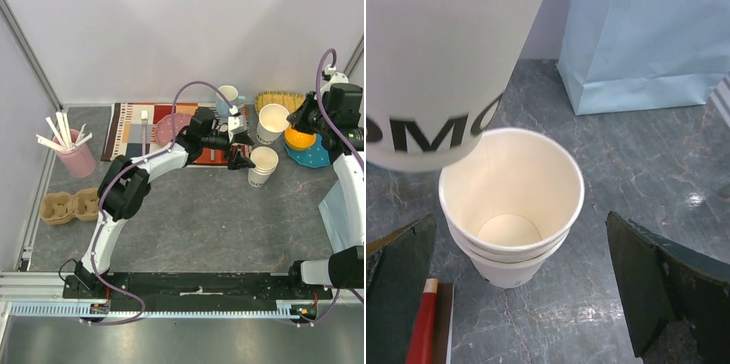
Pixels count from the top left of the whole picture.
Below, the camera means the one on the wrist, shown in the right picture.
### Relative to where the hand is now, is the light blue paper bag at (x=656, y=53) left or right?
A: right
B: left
A

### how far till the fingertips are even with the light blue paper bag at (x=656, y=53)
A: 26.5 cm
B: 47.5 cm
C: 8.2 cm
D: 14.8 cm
A

